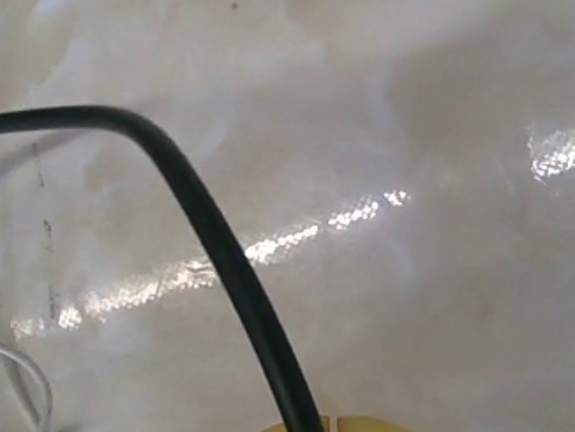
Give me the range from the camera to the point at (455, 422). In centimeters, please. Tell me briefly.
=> Around 13.3 cm.
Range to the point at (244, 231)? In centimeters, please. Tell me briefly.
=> About 14.0 cm.
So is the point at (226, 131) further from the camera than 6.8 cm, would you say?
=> Yes.
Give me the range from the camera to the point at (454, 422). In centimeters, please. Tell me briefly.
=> 13.3 cm.
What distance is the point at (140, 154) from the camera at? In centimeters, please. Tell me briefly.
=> 14.4 cm.
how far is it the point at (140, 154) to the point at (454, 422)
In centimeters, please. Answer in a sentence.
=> It comes to 8.2 cm.
